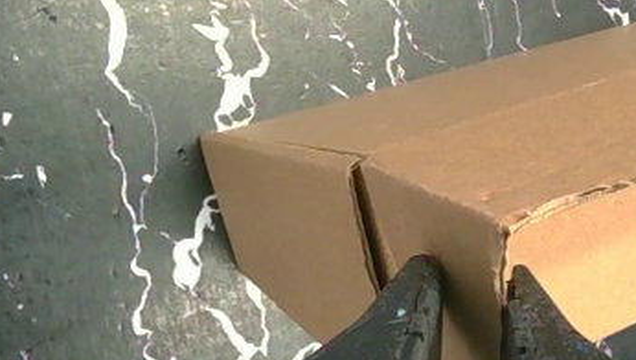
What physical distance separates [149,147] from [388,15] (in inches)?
4.59

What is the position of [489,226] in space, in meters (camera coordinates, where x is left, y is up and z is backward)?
(-0.026, -0.007, -0.119)

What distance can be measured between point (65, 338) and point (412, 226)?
21.9 cm

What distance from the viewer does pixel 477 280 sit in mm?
129

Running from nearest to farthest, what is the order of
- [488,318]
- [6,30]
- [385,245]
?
1. [488,318]
2. [385,245]
3. [6,30]

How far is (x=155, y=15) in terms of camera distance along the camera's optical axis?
32.9 centimetres

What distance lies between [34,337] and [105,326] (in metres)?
0.03

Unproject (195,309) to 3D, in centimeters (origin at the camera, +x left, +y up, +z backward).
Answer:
(4.8, -5.3, -34.3)

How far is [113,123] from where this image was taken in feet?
1.08

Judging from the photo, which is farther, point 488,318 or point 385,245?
point 385,245

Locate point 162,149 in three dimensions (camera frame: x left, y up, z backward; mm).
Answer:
(59, 12, -334)

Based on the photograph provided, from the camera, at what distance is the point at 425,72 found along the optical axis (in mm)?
364

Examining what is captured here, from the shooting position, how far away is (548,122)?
0.539ft

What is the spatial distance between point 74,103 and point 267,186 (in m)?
0.11

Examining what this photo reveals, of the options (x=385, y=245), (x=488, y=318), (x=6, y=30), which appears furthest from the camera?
(x=6, y=30)

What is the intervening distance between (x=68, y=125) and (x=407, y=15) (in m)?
0.15

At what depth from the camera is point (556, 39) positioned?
1.259 feet

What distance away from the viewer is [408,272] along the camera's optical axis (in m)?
0.13

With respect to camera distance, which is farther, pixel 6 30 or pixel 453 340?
pixel 6 30

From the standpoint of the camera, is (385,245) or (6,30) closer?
(385,245)

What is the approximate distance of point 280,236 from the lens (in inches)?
9.78

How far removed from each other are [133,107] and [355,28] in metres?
0.10

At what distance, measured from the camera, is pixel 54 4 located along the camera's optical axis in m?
0.32
